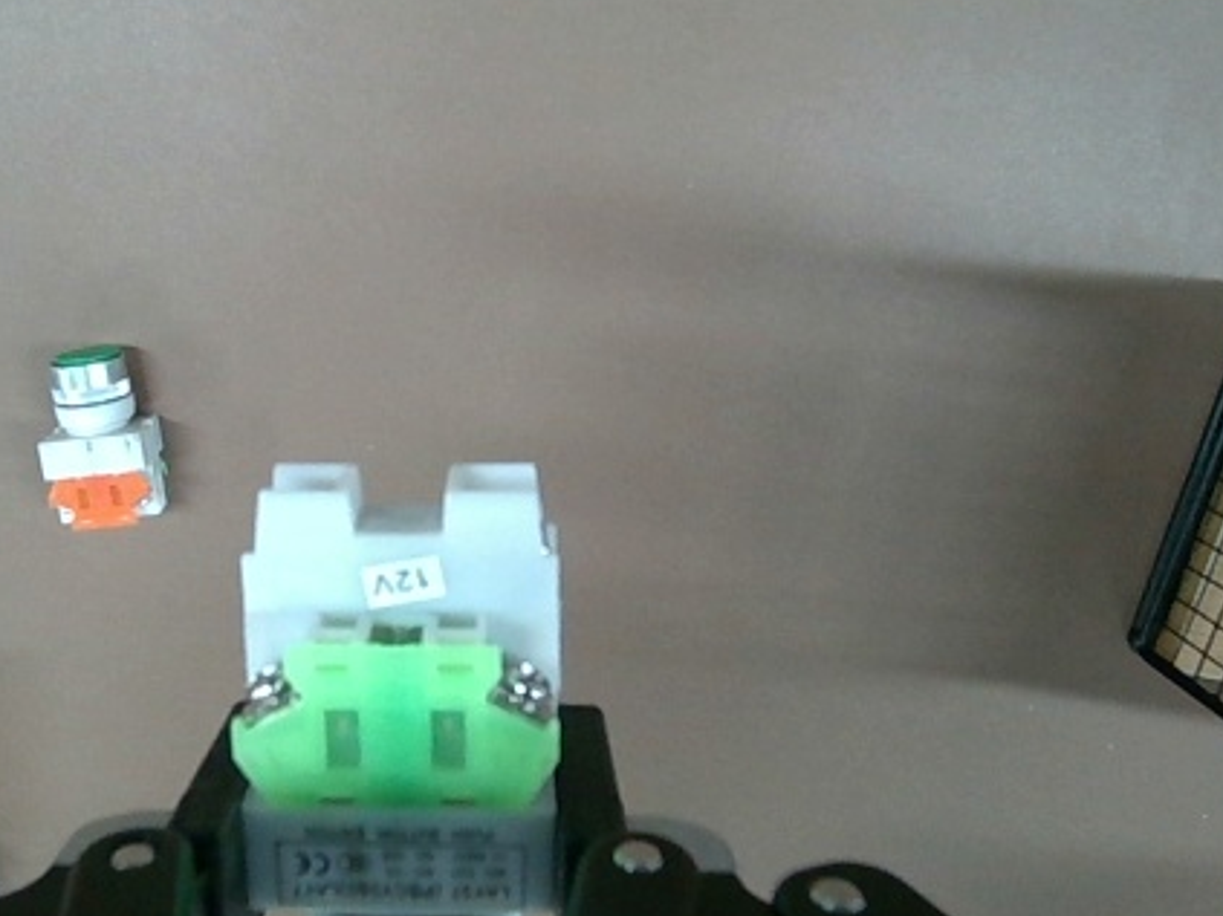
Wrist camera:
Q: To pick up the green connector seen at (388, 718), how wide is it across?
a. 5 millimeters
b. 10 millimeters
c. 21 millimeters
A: c
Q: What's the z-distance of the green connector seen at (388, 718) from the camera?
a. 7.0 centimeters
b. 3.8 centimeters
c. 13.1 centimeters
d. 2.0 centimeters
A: c
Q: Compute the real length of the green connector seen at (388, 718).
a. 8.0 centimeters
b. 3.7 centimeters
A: b
